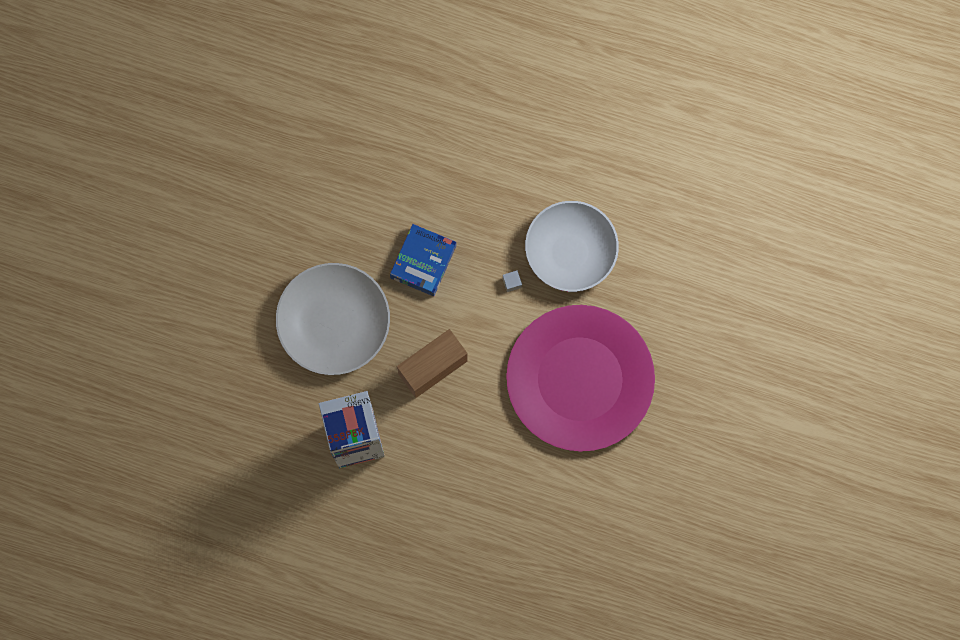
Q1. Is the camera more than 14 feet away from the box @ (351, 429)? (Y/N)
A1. N

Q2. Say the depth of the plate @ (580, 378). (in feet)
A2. 8.6

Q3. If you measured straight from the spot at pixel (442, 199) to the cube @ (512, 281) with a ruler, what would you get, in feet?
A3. 0.6

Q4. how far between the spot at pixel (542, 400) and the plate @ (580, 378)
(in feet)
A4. 0.2

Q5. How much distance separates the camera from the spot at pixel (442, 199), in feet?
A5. 8.8

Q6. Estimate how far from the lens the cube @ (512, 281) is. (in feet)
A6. 8.6

